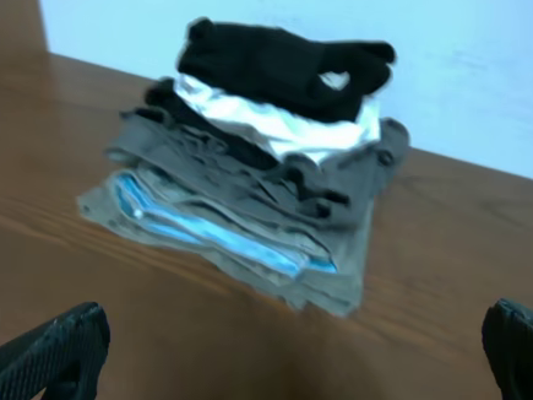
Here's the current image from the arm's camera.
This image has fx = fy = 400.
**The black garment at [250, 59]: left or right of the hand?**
My answer: left.

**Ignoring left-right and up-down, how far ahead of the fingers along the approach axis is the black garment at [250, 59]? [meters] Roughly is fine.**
Approximately 0.35 m.

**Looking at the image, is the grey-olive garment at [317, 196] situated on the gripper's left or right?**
Right!

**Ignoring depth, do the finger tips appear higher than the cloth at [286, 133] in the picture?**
No.

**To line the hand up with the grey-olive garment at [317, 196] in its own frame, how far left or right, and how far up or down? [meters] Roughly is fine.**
It's 0.02 m right and 0.09 m down.

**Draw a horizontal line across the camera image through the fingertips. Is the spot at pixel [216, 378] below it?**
Yes.

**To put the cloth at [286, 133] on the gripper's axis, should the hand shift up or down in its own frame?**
You'd move down.

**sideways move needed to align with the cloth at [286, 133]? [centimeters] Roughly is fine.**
That's 1 cm left.

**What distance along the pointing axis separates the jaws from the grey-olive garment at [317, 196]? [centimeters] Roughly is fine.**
23 cm or so.

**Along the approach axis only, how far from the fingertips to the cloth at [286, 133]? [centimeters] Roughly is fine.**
About 29 cm along the axis.

